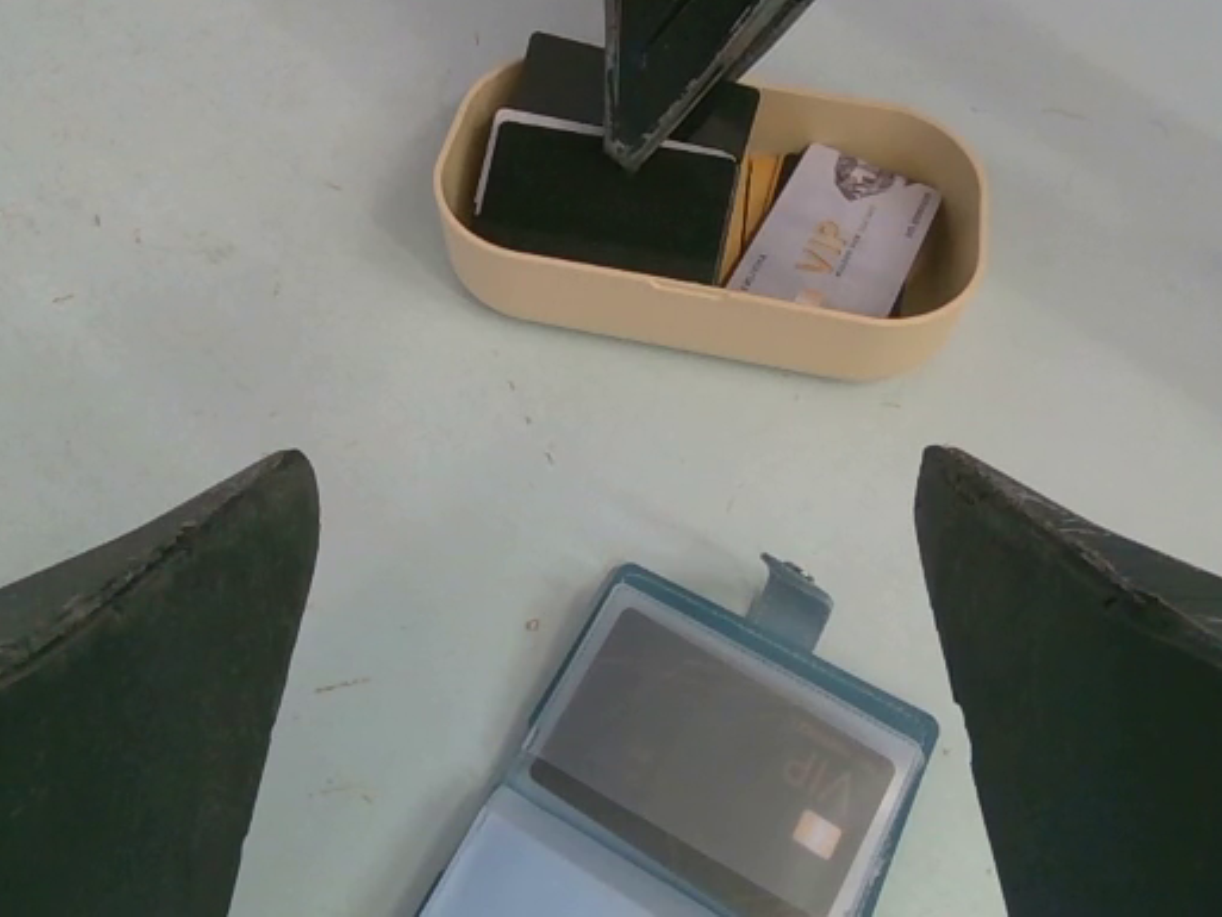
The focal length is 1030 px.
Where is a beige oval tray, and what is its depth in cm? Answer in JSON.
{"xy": [575, 296], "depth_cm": 34.2}
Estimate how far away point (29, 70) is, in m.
0.43
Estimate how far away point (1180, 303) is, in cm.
38.5
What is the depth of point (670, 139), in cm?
34.8
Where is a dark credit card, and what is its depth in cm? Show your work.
Position in the image: (687, 756)
Edge pixels: (573, 695), (853, 857)
Size in the image = √((853 − 573)² + (857 − 695)²) = 323 px
Actual size ≈ 8.5 cm
Depth = focal length × actual size ÷ size in the image = 1030 × 8.5 ÷ 323 = 27.1 cm
